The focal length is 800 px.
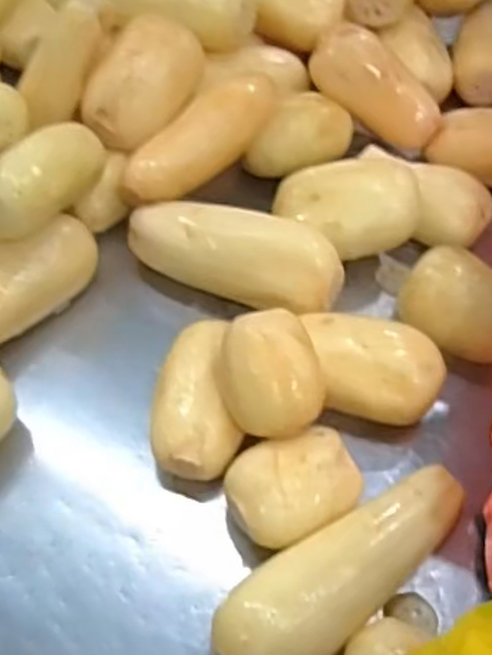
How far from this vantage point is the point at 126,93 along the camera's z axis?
68.8cm

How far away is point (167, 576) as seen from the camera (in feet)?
1.87

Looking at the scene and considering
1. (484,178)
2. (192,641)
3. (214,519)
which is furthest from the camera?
(484,178)

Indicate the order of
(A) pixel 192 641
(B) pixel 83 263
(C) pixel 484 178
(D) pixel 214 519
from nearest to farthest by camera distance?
(A) pixel 192 641 → (D) pixel 214 519 → (B) pixel 83 263 → (C) pixel 484 178

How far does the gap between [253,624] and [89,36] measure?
19.10 inches

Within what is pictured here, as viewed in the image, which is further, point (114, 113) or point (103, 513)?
point (114, 113)

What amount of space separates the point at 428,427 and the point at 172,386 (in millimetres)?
210

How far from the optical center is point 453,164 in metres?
0.76

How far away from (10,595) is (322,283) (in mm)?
329

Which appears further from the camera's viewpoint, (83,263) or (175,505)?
(83,263)

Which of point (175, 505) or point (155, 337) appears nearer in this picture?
point (175, 505)

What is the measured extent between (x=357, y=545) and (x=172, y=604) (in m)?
0.14

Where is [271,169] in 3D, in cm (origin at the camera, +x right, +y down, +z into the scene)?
(2.4, -14.4, 73.2)

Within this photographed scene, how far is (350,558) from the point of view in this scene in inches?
20.50

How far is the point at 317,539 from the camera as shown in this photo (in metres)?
0.53

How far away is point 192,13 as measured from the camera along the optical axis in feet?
2.40

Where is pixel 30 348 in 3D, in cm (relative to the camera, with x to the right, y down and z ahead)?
(-17.9, 1.8, 67.1)

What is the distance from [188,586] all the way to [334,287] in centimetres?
25.9

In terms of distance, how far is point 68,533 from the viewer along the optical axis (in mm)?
584

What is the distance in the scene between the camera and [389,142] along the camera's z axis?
30.33 inches

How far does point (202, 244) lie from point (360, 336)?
15.3cm

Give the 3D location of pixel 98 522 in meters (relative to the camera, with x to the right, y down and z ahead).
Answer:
(-0.109, 0.144, 0.591)

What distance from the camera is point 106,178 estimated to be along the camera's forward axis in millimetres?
709
